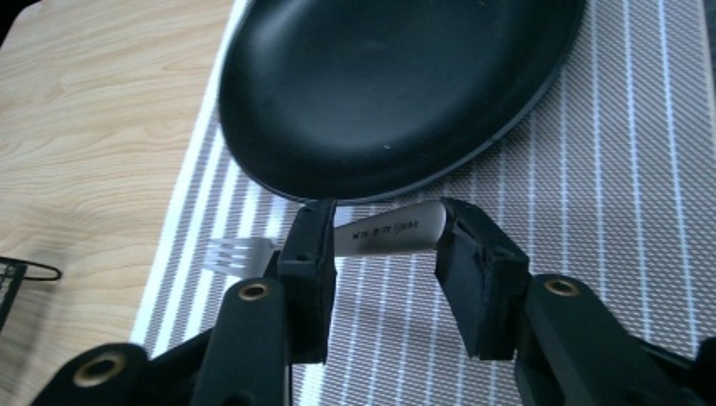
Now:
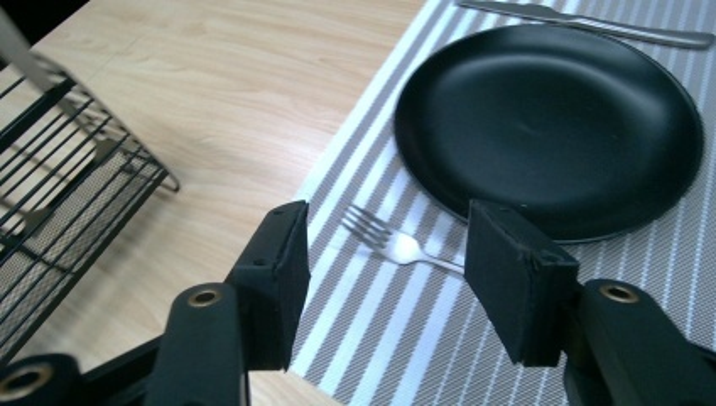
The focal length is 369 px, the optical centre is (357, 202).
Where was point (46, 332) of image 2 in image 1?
out of view
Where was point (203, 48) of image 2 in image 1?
[63, 109]
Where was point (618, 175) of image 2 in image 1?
[496, 52]
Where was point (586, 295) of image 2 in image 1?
on the gripper
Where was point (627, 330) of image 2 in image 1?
on the gripper
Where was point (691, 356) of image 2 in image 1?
on the gripper
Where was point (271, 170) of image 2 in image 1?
[136, 216]
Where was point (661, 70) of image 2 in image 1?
out of view
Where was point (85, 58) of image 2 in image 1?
out of view
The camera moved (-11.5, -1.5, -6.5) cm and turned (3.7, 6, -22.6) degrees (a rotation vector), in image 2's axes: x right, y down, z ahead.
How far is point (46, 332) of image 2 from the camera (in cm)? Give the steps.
Match in image 1: out of view, so can't triangulate
Depth by eye ≈ 28.5 cm
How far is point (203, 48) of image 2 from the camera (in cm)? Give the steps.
Match in image 1: (63, 109)
Lens distortion: small
With the camera's turn undone = (63, 109) rotated by (-3.7, -6, 22.6) degrees = (63, 7)
Parallax in x = 63 - 203 = -140 px
Pixels from centre = 63 - 357 = -294 px
Depth = (focal length × move right - pixels from centre × move ahead) / parallax = (369 × (-11.5) - (-294) × (-6.5)) / (-140) = (-4243.5 - 1911) / (-140) = -6154.5 / (-140) = 44.0 cm
